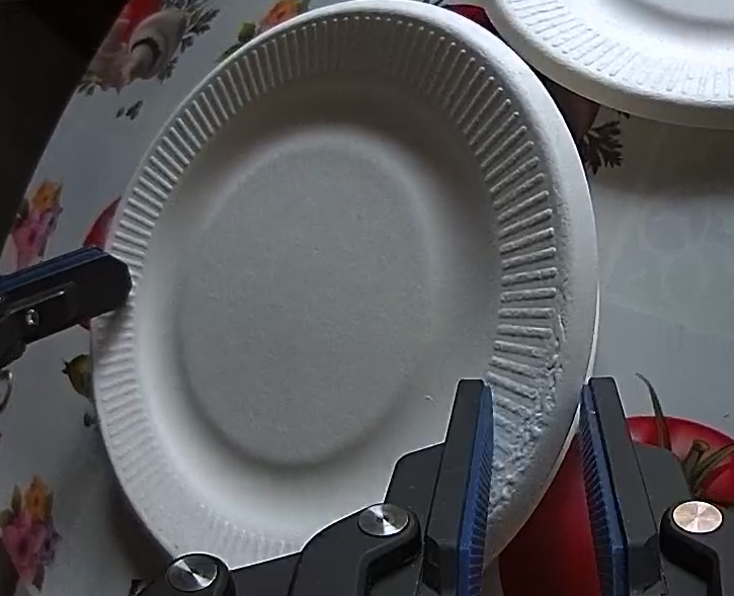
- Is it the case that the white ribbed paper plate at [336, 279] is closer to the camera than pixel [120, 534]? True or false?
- True.
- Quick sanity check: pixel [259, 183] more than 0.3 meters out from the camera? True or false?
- False.
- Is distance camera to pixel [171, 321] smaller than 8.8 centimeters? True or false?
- False.
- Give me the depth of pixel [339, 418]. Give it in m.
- 0.161 meters.
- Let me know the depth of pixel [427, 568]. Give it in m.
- 0.079 meters.
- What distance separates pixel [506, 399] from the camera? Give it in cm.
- 12.9 centimeters.
